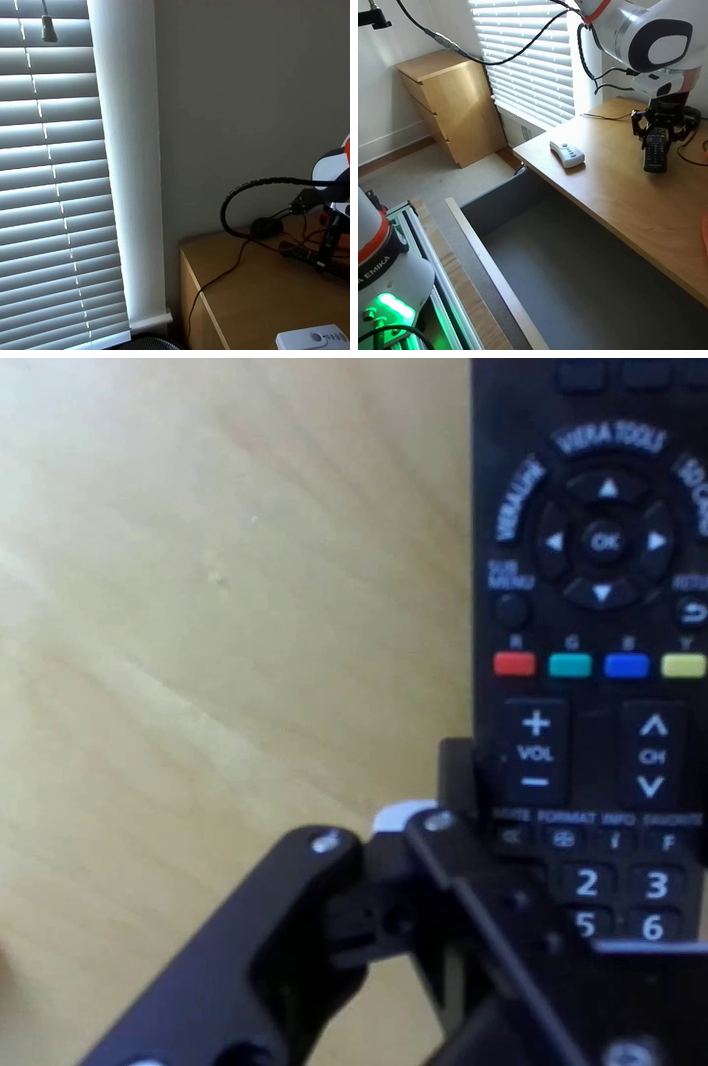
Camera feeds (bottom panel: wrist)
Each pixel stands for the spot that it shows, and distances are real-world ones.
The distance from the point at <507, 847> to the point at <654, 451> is 0.081 m.
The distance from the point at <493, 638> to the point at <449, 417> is 0.055 m.
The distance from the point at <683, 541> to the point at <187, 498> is 0.111 m.
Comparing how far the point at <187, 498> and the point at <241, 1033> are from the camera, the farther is the point at <187, 498>.
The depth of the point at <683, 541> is 0.120 m.
